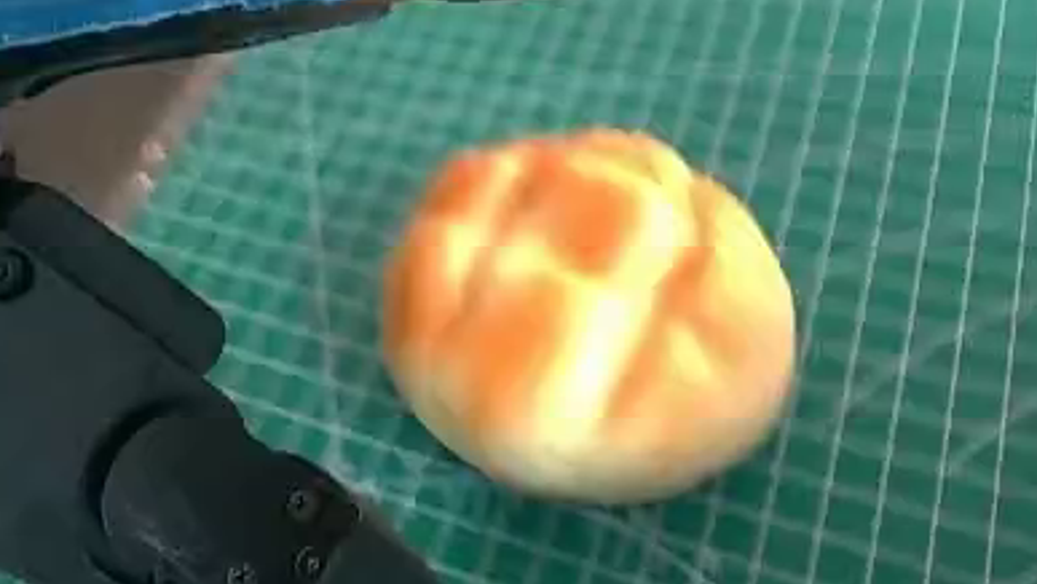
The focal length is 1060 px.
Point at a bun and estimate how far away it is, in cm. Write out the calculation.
Location: (585, 312)
Edge pixels: (381, 316), (794, 316)
Size in pixels = 794 − 381 = 413 px
Real size ≈ 7.4 cm
Depth = focal length × real size ÷ size in pixels = 1060 × 7.4 ÷ 413 = 19.0 cm
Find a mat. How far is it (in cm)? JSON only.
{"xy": [1027, 54], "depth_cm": 25.8}
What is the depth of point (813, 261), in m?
0.234
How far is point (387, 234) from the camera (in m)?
0.257
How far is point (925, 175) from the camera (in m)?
0.242
